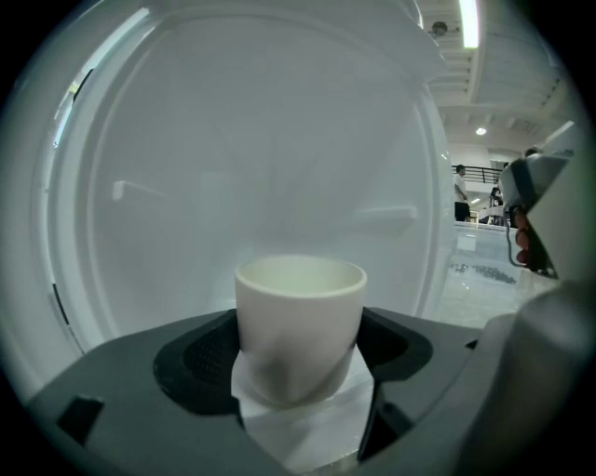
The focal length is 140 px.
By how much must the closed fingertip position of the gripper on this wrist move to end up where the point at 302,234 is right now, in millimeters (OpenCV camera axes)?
(-1, -59, 87)

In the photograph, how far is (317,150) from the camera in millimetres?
170

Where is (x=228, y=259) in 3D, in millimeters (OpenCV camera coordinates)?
(-101, 31, 194)

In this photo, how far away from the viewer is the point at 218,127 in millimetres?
157

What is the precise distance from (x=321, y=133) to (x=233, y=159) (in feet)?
0.418

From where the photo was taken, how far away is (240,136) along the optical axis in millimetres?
166

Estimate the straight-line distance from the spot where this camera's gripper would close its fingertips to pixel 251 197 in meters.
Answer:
0.153

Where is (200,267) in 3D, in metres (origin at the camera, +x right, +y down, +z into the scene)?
(-0.142, 0.042, 0.182)

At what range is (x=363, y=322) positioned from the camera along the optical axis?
6.8cm

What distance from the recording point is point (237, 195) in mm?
184

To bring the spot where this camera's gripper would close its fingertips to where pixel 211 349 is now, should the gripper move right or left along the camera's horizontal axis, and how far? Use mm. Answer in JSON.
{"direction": "left", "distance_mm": 49}

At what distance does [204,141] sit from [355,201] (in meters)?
0.231

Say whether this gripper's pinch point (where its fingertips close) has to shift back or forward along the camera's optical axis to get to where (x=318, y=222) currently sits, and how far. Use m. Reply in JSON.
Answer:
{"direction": "forward", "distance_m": 0.079}

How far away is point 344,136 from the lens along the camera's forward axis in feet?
0.512

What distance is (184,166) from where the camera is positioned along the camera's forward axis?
154 mm

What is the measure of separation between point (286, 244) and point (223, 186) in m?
0.123

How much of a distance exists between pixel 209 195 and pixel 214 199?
0.033 feet

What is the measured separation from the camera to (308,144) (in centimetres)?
16.9

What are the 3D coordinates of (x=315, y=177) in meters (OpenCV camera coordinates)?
(0.024, -0.084, 0.178)

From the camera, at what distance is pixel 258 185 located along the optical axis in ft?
0.608

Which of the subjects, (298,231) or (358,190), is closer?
(358,190)

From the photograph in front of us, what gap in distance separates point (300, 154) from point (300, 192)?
0.054 metres

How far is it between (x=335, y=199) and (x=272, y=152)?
0.110m
